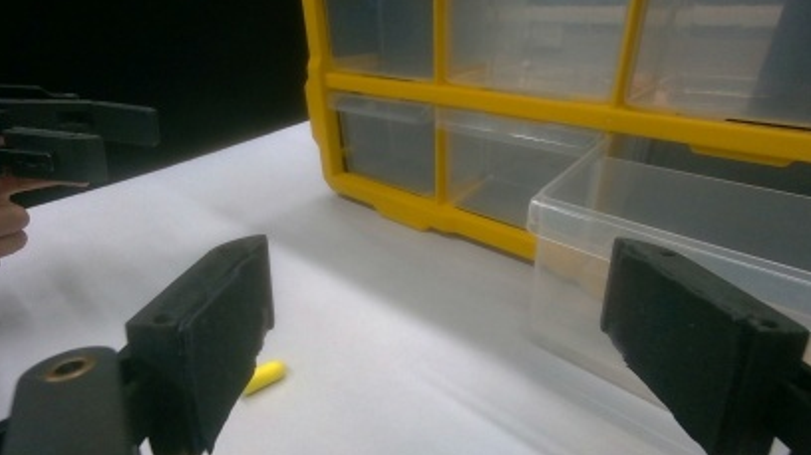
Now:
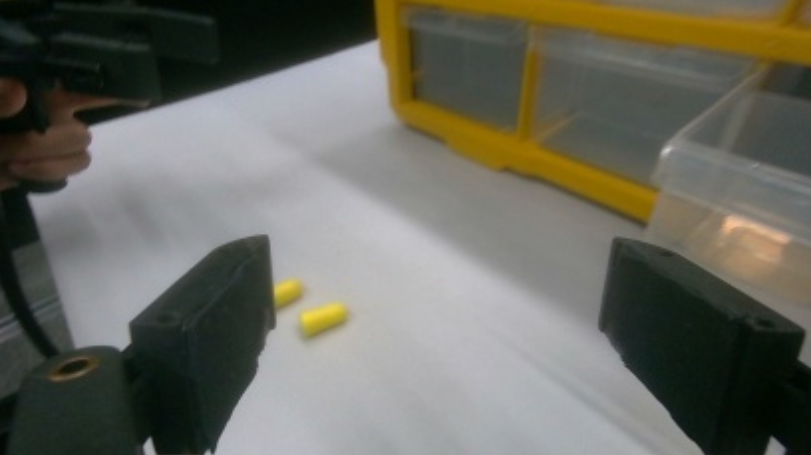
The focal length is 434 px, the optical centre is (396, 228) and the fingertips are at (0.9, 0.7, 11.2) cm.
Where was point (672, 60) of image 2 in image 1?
[545, 134]
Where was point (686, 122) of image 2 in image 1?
[551, 179]
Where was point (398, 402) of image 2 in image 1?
[334, 447]
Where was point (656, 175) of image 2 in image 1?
[529, 226]
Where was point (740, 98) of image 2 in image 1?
[594, 161]
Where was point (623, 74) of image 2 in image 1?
[514, 145]
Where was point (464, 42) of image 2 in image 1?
[385, 122]
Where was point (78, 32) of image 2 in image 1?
[22, 123]
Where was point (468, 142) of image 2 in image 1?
[395, 207]
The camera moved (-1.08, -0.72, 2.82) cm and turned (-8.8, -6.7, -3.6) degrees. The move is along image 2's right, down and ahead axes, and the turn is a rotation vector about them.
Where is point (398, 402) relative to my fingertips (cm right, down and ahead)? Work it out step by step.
Same point in image 1: (334, 447)
Lens distortion: small
Corrected for the turn = (334, 447) rotated by (8.8, 6.7, 3.6) degrees = (377, 365)
Shift in y = 365 - 402 = -37 px
Pixels from centre = 365 - 228 = 137 px
Depth = (focal length * move down - pixels from centre * move ahead) / shift = (434 * (-0.72) - 137 * 2.82) / (-37) = (-312.48 - 386.34) / (-37) = -698.82 / (-37) = 18.9 cm
Right of the camera = (x - centre x) * depth / focal length = (398 - 396) * 18.9 / 434 = 0.1 cm
Down from the camera = (y - centre y) * depth / focal length = (402 - 228) * 18.9 / 434 = 7.6 cm
From the fingertips = (right, down, depth) - fingertips = (0.1, 7.6, 18.9) - (0.9, 0.7, 11.2) = (-0.8, 6.9, 7.7) cm
Between the fingers? no
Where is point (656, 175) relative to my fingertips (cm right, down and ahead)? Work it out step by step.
Same point in image 1: (529, 226)
Lens distortion: small
Corrected for the turn = (529, 226) rotated by (8.8, 6.7, 3.6) degrees = (591, 168)
Shift in x = 591 - 656 = -65 px
Pixels from centre = 591 - 396 = 195 px
Depth = (focal length * move right - pixels from centre * move ahead) / shift = (434 * (-1.08) - 195 * 2.82) / (-65) = (-468.72 - 549.9) / (-65) = -1018.62 / (-65) = 15.7 cm
Right of the camera = (x - centre x) * depth / focal length = (656 - 396) * 15.7 / 434 = 9.4 cm
Down from the camera = (y - centre y) * depth / focal length = (175 - 228) * 15.7 / 434 = -1.9 cm
From the fingertips = (right, down, depth) - fingertips = (9.4, -1.9, 15.7) - (0.9, 0.7, 11.2) = (8.5, -2.6, 4.5) cm
Between the fingers? no
